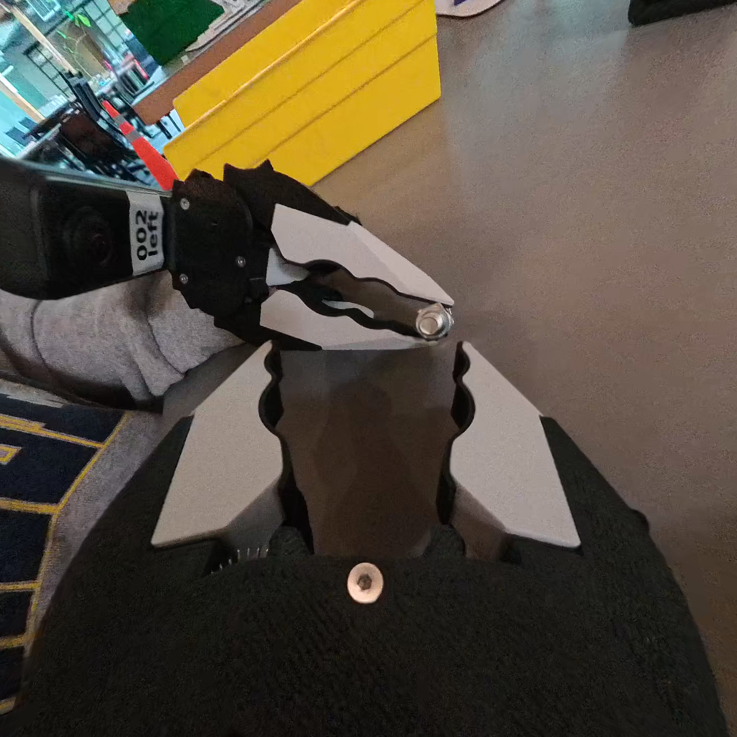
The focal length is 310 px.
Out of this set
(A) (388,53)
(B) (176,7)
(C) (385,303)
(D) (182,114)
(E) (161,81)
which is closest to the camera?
(C) (385,303)

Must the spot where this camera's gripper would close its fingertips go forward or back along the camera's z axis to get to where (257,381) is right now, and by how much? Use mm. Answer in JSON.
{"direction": "back", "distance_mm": 49}

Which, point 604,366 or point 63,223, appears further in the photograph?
point 604,366

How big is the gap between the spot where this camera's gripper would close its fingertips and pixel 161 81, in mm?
703

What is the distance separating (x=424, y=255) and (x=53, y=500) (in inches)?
10.84

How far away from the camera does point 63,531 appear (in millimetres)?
173

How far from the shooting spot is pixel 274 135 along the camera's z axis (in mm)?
301

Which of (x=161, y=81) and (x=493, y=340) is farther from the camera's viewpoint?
(x=161, y=81)

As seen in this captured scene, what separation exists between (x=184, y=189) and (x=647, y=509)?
0.25 metres

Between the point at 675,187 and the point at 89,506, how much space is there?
38.6cm

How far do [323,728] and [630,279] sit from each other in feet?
0.66

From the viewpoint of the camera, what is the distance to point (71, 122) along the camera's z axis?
122.43 inches

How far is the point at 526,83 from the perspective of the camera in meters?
0.28

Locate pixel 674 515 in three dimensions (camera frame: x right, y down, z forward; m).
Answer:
(0.107, 0.052, 0.108)

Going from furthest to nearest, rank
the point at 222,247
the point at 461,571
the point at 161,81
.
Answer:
1. the point at 161,81
2. the point at 222,247
3. the point at 461,571

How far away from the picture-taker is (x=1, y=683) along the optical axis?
0.13 metres

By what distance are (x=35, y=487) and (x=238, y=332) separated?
142 mm

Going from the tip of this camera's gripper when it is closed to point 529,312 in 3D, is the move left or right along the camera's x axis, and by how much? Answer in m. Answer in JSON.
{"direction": "right", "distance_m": 0.088}

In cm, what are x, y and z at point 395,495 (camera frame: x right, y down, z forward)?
(1.3, 6.1, 15.0)

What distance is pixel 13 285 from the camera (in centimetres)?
10.5

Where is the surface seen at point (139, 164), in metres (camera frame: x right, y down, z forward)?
(-2.677, -2.385, 3.615)

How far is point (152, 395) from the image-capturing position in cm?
26.8

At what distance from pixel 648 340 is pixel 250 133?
0.35m

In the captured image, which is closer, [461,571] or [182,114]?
[461,571]

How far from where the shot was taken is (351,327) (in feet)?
0.54

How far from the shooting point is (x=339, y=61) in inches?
10.89

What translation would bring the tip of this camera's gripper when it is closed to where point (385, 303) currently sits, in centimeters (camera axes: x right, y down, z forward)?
(1.2, -3.2, 6.4)
